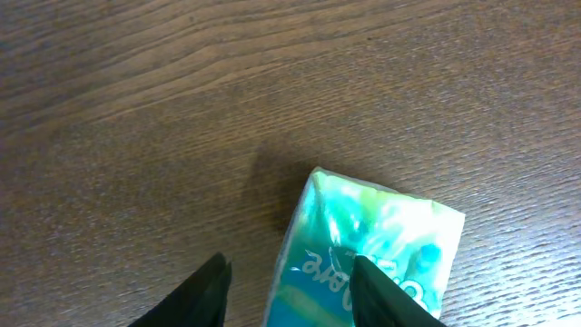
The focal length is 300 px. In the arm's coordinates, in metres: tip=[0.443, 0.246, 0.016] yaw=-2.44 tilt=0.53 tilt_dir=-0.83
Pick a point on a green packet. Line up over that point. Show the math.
Green packet: pixel (356, 219)
Going straight down, the gripper lands at: (287, 270)
Error right in the image ≈ 0.022 m
Error up in the image ≈ 0.017 m
Image right, in the arm's axes = (cos(yaw), sin(yaw)) = (cos(-2.44), sin(-2.44)) = (-0.764, -0.645)
Image up, in the arm's axes = (-sin(yaw), cos(yaw)) = (0.645, -0.764)
Move = error right · image right + error up · image up = 0.022 · (-0.764, -0.645) + 0.017 · (0.645, -0.764) = (-0.006, -0.027) m
Target = tip + move = (0.443, 0.246) + (-0.006, -0.027) = (0.437, 0.219) m
Length of the move = √((-0.006)² + (-0.027)²) = 0.028 m
Lined up already (within 0.02 m)? 0.028 ≥ 0.02, so no
